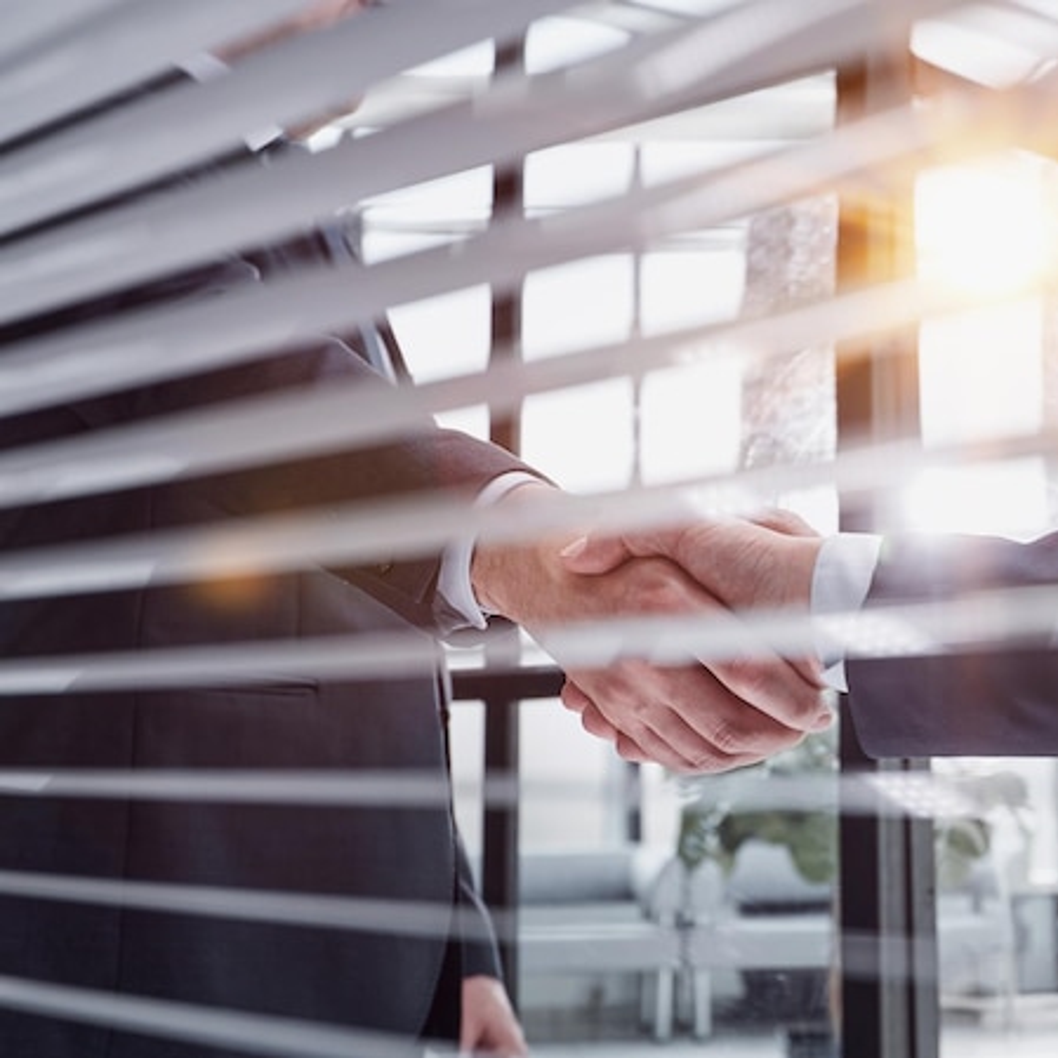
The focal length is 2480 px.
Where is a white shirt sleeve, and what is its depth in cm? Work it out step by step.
Pixel: (460, 564)
Opposite edges: (444, 630), (503, 474)
Apparent size = √((503 - 444)² + (630 - 474)²) = 167 px
Real size ≈ 9.8 cm
Depth = focal length × real size / apparent size = 2480 × 9.8 / 167 = 145.5 cm
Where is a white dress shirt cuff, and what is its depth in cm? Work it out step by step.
Pixel: (842, 592)
Opposite edges: (825, 682), (851, 533)
Apparent size = √((851 - 825)² + (682 - 533)²) = 151 px
Real size ≈ 7.6 cm
Depth = focal length × real size / apparent size = 2480 × 7.6 / 151 = 124.8 cm
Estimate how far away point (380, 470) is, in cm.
141.8
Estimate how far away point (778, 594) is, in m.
1.301
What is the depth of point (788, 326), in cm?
112.2
